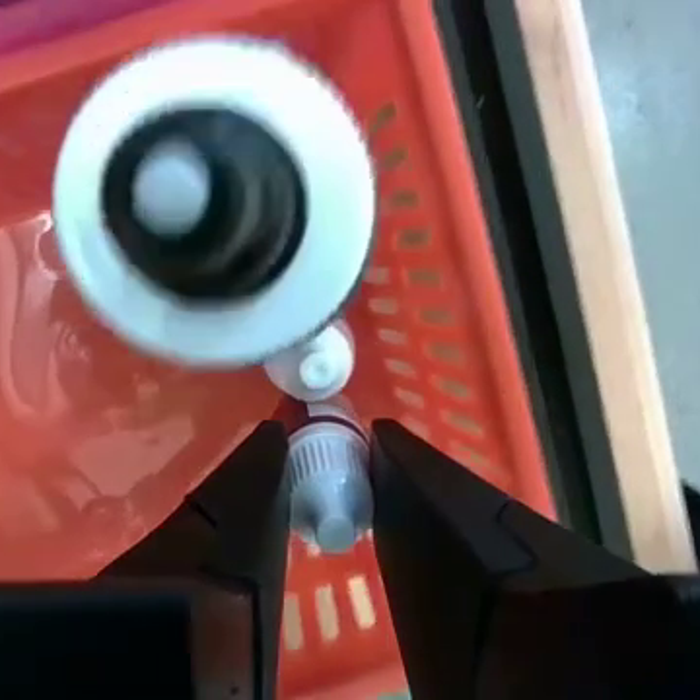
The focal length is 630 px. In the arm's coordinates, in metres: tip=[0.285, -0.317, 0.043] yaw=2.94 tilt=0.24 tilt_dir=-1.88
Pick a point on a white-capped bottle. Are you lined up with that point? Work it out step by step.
White-capped bottle: at (329, 479)
Where the gripper would land: (339, 455)
Offset right in the image ≈ -0.003 m
Offset up in the image ≈ -0.001 m
Image right, in the arm's axes = (cos(yaw), sin(yaw)) = (cos(2.94), sin(2.94)) = (-0.980, 0.200)
Image up, in the arm's axes = (-sin(yaw), cos(yaw)) = (-0.200, -0.980)
Move = offset right × image right + offset up × image up = -0.003 × (-0.980, 0.200) + (-0.001) × (-0.200, -0.980) = (0.003, 0.000) m
Target = tip + move = (0.285, -0.317) + (0.003, 0.000) = (0.288, -0.317) m
Length of the move = √(0.003² + 0.000²) = 0.003 m
Lined up (within 0.02 m)? 0.003 < 0.02, so yes
